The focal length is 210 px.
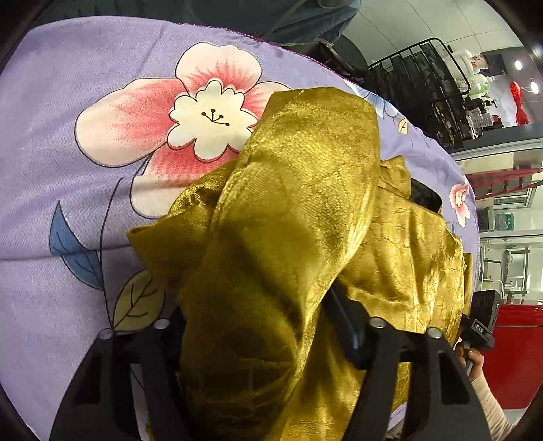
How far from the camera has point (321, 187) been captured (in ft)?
0.275

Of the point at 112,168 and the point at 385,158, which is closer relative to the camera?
the point at 112,168

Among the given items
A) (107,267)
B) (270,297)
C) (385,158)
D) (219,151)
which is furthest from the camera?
(385,158)

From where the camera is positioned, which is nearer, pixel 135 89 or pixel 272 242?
pixel 272 242

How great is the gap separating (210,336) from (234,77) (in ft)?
0.579

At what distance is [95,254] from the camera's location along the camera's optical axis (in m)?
0.087

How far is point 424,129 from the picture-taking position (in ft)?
2.247

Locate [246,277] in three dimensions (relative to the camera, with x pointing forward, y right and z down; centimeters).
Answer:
(7.2, -0.9, 1.7)

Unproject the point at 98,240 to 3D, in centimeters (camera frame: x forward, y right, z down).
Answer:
(8.7, -9.7, 0.7)

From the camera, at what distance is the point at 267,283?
0.071m

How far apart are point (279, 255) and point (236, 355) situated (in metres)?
0.040

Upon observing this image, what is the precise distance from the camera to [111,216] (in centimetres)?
9.2

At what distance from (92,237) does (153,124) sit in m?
0.078

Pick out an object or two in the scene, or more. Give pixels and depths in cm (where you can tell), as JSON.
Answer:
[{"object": "lilac flower-print sheet", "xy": [68, 101]}, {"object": "red cabinet", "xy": [509, 356]}, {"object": "black wire rack", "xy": [417, 78]}, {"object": "shiny golden garment", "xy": [299, 189], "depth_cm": 8.2}]

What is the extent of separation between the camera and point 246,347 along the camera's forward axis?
0.065m

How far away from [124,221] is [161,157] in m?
0.044

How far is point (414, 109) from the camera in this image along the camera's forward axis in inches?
24.79

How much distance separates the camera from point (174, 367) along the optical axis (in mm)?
61
